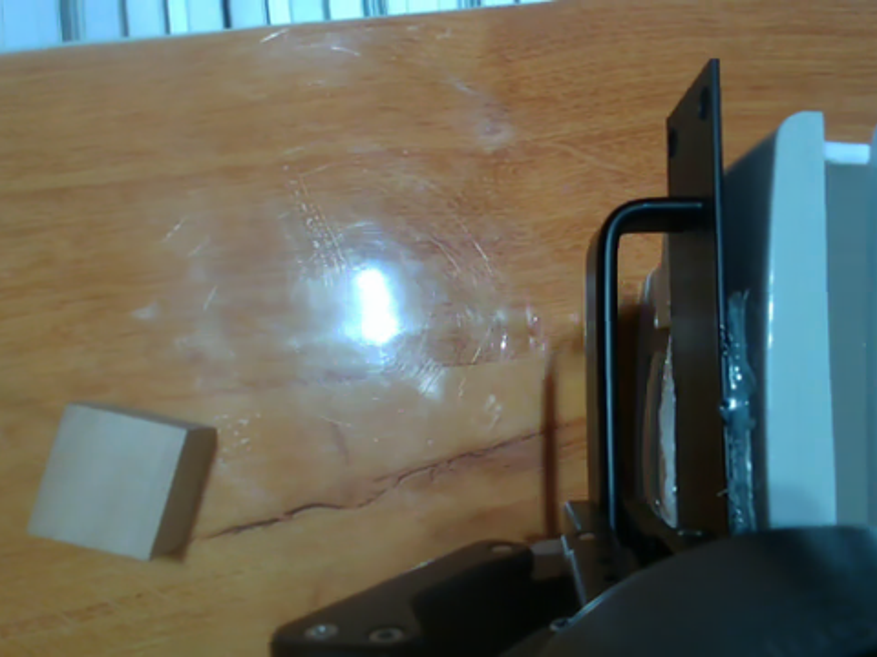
gripper aperture needed for the cube?
A. 8.9 cm B. 6.0 cm C. 13.3 cm
B. 6.0 cm
What is the distance between the camera and the cube?
A. 30.8 cm B. 15.7 cm
A. 30.8 cm
